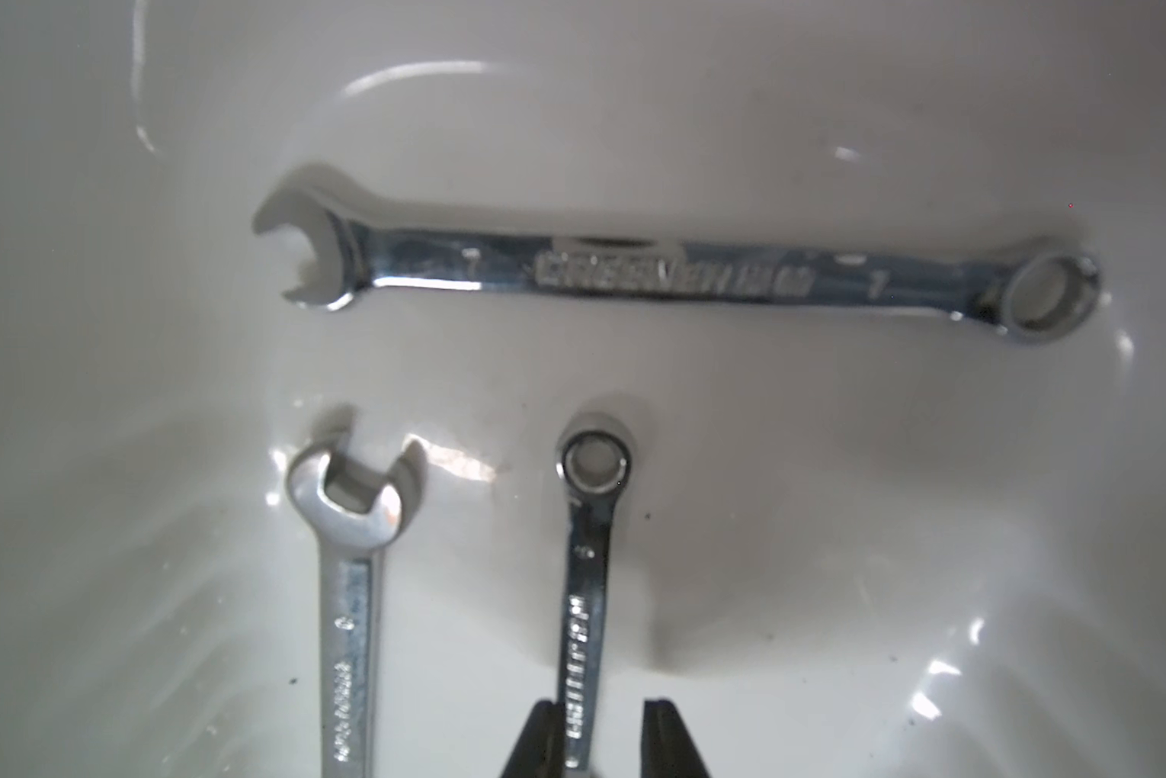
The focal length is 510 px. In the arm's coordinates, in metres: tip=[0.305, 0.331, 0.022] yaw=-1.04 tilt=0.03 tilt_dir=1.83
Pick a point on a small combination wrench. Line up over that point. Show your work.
Small combination wrench: at (586, 583)
Spot straight below the gripper: (593, 680)
Error right in the picture ≈ -0.001 m
Error up in the picture ≈ 0.022 m
Picture right, in the arm's axes = (cos(yaw), sin(yaw)) = (cos(-1.04), sin(-1.04)) = (0.506, -0.862)
Picture up, in the arm's axes = (-sin(yaw), cos(yaw)) = (0.862, 0.506)
Move = error right × picture right + error up × picture up = -0.001 × (0.506, -0.862) + 0.022 × (0.862, 0.506) = (0.018, 0.012) m
Goal = tip + move = (0.305, 0.331) + (0.018, 0.012) = (0.323, 0.343) m
Length of the move = √(0.018² + 0.012²) = 0.022 m
Lined up before the move (within 0.02 m)? 0.022 ≥ 0.02, so no
